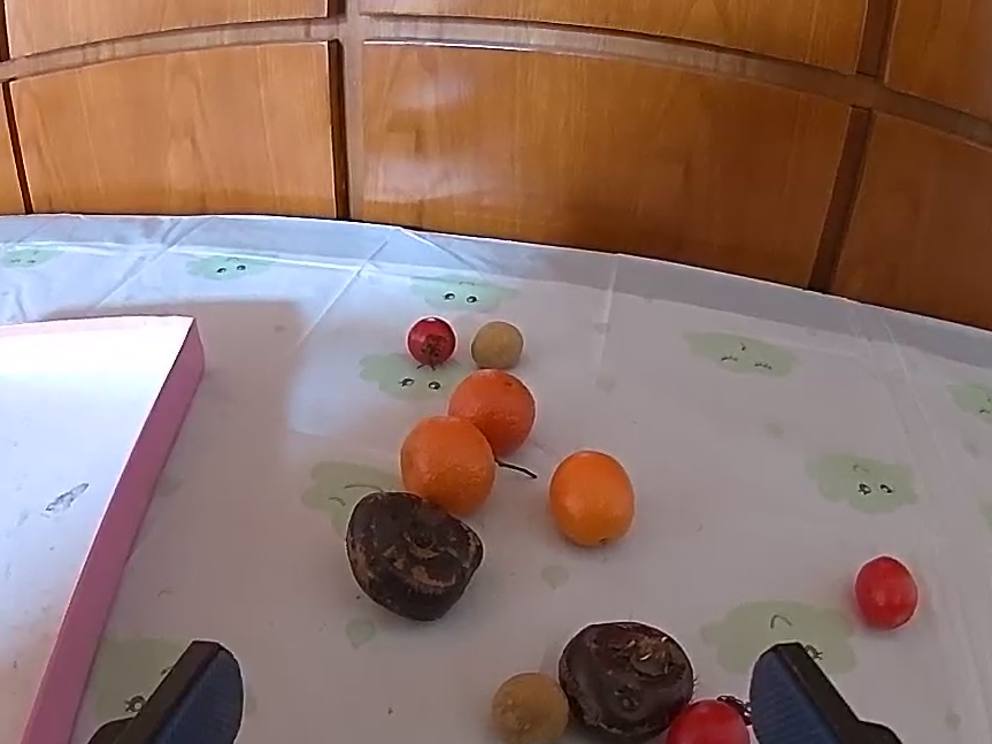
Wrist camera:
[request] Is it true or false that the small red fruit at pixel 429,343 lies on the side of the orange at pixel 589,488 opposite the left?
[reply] false
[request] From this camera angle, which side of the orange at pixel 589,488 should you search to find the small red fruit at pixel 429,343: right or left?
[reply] left
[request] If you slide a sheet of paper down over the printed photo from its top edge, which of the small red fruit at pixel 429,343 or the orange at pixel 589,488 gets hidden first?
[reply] the small red fruit
